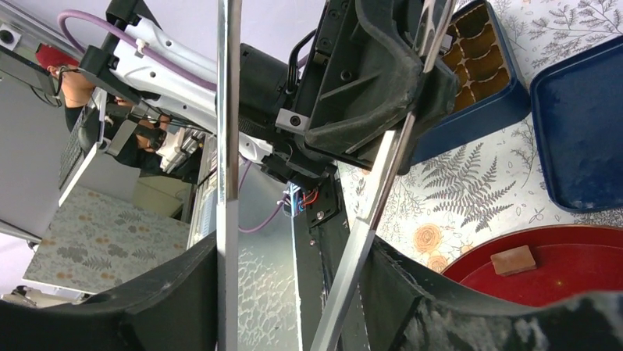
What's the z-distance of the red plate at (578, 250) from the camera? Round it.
approx. 31 centimeters
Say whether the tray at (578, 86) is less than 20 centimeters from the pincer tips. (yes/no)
no
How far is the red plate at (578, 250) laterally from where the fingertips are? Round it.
26 centimeters to the right
